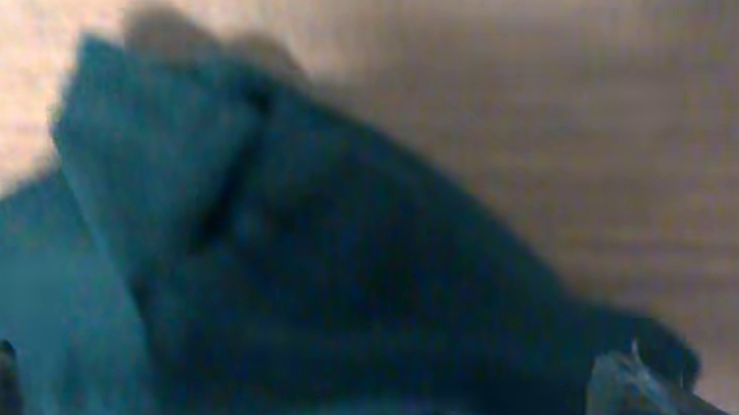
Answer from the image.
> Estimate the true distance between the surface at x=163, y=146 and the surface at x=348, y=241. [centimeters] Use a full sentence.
The Euclidean distance from the surface at x=163, y=146 to the surface at x=348, y=241 measures 4.6 centimetres.
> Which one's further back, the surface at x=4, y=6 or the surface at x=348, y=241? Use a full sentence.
Seen from the camera, of the surface at x=4, y=6 and the surface at x=348, y=241 the further one is the surface at x=4, y=6.
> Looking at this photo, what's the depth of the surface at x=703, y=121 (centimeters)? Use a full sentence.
The surface at x=703, y=121 has a depth from the camera of 14.3 centimetres.
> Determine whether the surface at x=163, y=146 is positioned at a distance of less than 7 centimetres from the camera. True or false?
False.
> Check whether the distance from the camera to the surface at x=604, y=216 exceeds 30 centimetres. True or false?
False.
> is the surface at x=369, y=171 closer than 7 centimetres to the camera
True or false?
False.
